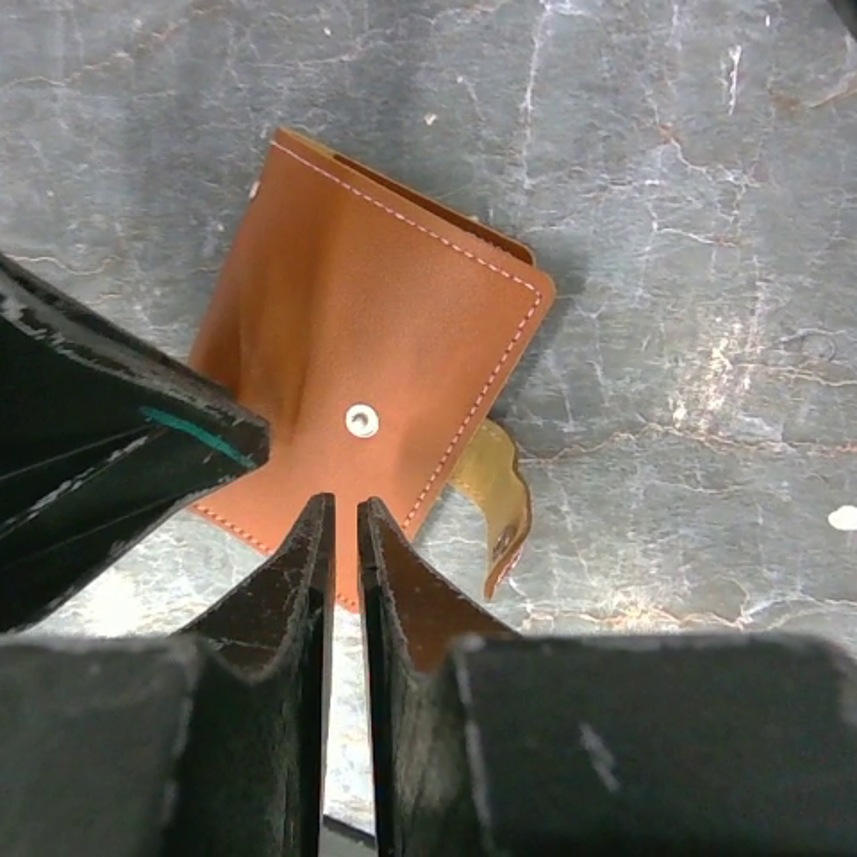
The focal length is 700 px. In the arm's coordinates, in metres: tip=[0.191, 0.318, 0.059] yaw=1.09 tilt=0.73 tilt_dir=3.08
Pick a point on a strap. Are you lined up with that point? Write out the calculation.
Strap: pixel (486, 474)
Where the gripper would land if it went straight down: (386, 474)
Offset right in the image ≈ 0.023 m
Offset up in the image ≈ -0.001 m
Image right, in the arm's axes = (cos(yaw), sin(yaw)) = (cos(1.09), sin(1.09)) = (0.462, 0.887)
Image up, in the arm's axes = (-sin(yaw), cos(yaw)) = (-0.887, 0.462)
Move = offset right × image right + offset up × image up = 0.023 × (0.462, 0.887) + (-0.001) × (-0.887, 0.462) = (0.012, 0.020) m
Target = tip + move = (0.191, 0.318) + (0.012, 0.020) = (0.203, 0.338) m
Distance to move = √(0.012² + 0.020²) = 0.023 m
Lined up (within 0.02 m)? 0.023 ≥ 0.02, so no
